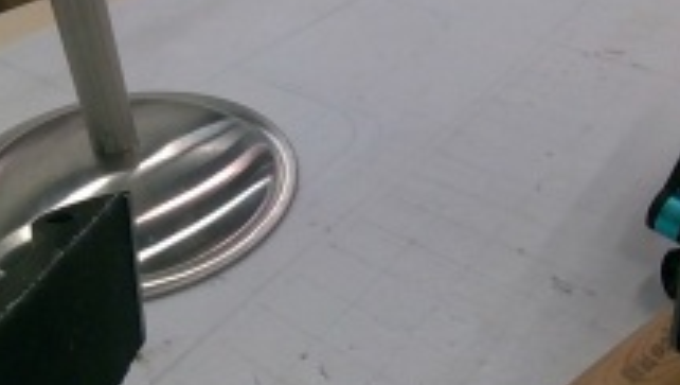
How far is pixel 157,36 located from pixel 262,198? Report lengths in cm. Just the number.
18.1
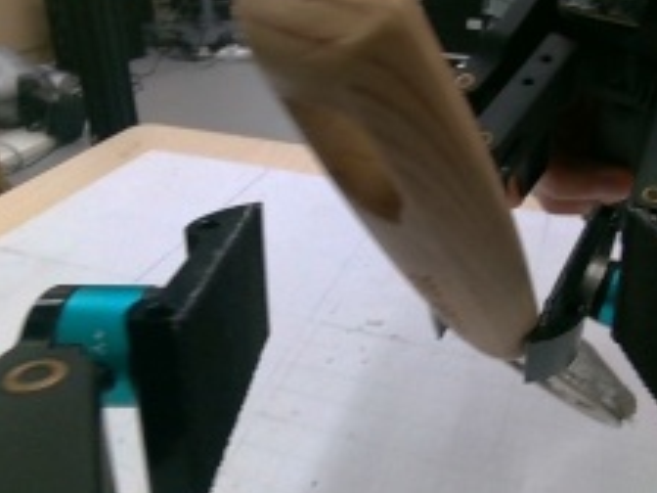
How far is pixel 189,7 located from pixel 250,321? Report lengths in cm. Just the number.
387.9
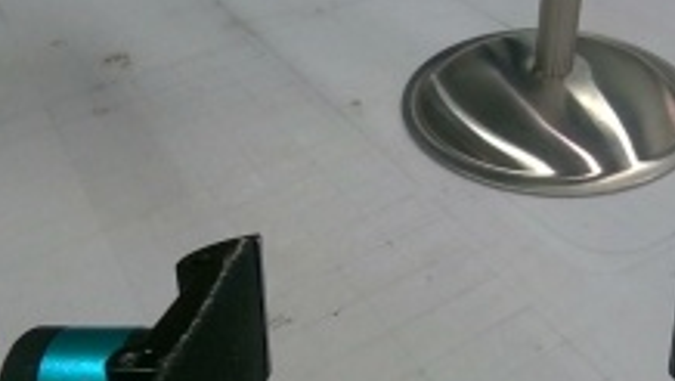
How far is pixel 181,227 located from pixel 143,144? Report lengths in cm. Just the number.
7.1
